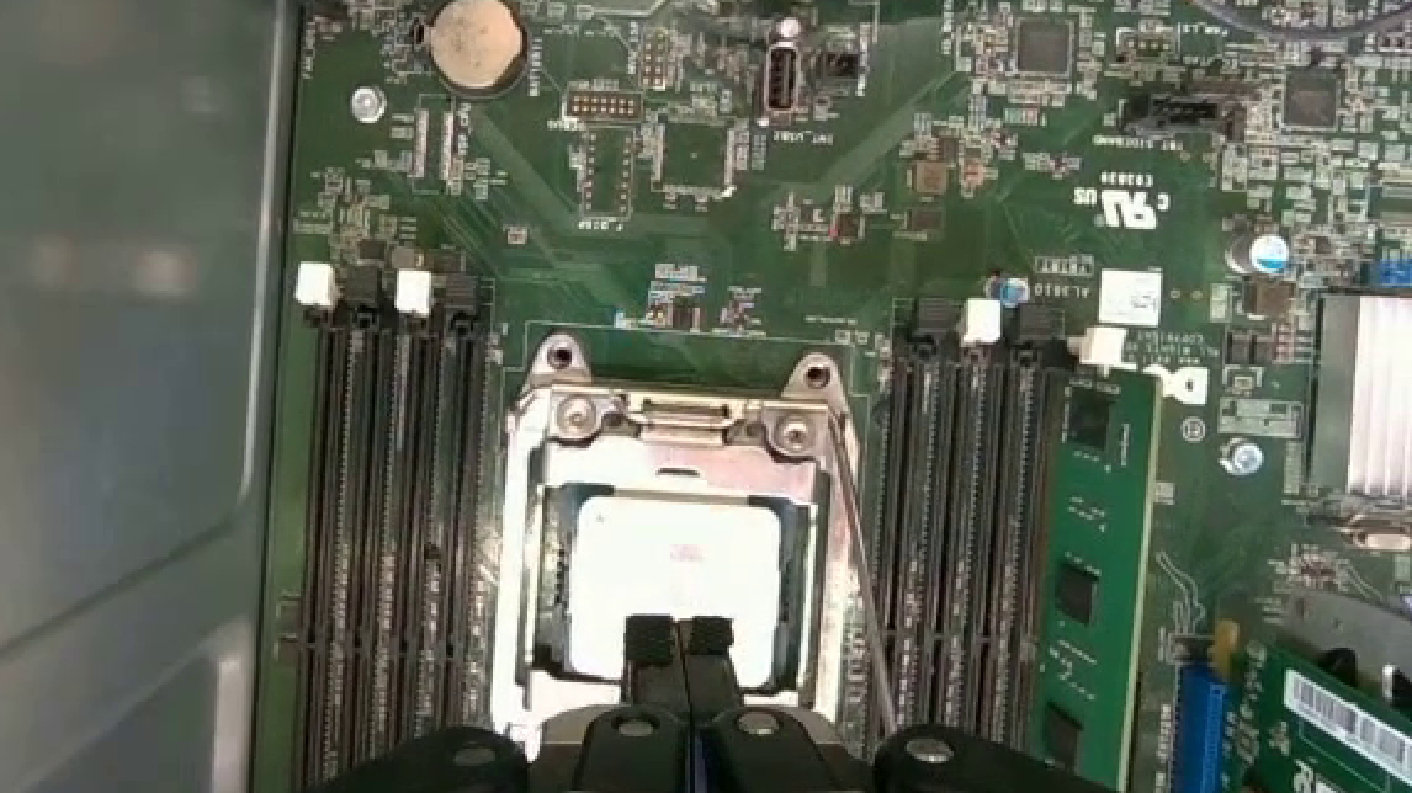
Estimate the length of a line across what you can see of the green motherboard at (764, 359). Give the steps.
True size ≈ 22.5 cm
Endpoints: (282, 359), (1317, 359)
Apparent size = 1317 − 282 = 1035 px
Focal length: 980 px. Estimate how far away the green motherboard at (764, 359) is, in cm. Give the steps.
Distance from the camera = focal length × true size ÷ apparent size = 980 × 22.5 ÷ 1035 = 21.3 cm
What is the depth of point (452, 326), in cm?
20.3
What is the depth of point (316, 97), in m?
0.216
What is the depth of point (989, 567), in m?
0.208
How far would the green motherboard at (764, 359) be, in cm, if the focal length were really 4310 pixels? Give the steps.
Distance from the camera = focal length × true size ÷ apparent size = 4310 × 22.5 ÷ 1035 = 93.7 cm
